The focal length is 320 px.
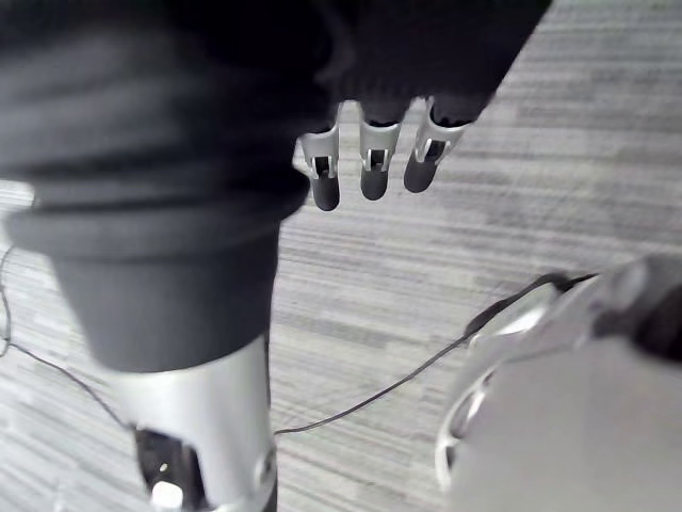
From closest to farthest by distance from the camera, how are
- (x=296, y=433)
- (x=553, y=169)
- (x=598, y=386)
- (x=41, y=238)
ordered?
(x=41, y=238) → (x=598, y=386) → (x=553, y=169) → (x=296, y=433)

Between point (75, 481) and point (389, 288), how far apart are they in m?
0.904

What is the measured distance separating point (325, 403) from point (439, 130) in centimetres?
56.4

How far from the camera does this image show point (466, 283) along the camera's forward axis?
53.5 centimetres

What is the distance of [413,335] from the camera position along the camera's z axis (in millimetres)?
556

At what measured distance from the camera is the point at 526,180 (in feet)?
1.685

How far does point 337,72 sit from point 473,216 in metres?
0.533

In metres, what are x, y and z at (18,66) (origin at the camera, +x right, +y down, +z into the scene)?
(-0.034, -0.022, 0.034)

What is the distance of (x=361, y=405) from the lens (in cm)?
57.8

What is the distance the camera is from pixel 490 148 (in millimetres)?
531

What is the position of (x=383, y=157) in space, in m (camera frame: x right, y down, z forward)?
(0.026, -0.055, 0.161)

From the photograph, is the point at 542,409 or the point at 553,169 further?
the point at 553,169

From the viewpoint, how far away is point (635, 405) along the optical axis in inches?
5.55

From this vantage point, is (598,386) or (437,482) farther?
(437,482)

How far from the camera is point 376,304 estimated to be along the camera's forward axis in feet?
1.892

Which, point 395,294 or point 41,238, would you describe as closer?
point 41,238

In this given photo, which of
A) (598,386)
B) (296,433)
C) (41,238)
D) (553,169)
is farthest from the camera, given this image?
(296,433)

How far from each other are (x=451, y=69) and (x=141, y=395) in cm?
8.9

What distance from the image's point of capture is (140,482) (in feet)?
2.351

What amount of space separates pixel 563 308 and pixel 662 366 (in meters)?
0.103

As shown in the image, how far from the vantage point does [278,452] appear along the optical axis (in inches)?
24.41

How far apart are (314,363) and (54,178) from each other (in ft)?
1.963

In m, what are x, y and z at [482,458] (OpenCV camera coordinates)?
(0.094, 0.120, 0.200)
